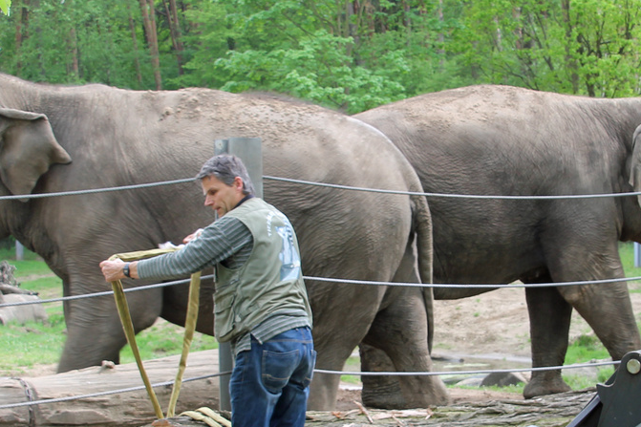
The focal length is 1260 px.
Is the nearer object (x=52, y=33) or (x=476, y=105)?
(x=476, y=105)

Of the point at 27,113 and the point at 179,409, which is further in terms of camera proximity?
the point at 27,113

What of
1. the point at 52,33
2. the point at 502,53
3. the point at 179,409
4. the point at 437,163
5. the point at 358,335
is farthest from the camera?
the point at 52,33

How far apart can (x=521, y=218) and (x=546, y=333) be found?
1.24 m

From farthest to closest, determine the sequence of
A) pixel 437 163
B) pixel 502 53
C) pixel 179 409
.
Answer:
pixel 502 53 → pixel 437 163 → pixel 179 409

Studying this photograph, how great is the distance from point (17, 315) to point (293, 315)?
15.1m

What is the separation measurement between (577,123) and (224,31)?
25.4m

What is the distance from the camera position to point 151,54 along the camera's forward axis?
44300 mm

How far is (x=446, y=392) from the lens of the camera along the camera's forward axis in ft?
34.9

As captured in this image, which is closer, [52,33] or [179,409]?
[179,409]

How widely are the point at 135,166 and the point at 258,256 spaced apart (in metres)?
3.16

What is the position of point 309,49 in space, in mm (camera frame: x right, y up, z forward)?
(-215, 3674, 28519)

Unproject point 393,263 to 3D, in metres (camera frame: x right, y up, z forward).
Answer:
(0.52, -0.36, 9.01)

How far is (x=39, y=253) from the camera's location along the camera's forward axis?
920cm

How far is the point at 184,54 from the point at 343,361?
124 feet

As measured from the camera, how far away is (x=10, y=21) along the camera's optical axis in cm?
4455

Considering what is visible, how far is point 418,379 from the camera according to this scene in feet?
31.6

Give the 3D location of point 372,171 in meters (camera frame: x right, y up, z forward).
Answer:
(0.38, 0.30, 9.07)

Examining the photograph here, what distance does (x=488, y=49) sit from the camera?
28615mm

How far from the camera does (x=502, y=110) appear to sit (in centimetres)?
1103

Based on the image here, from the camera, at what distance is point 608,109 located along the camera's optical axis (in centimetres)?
1143

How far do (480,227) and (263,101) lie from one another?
92.9 inches

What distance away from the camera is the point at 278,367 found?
5.88 m
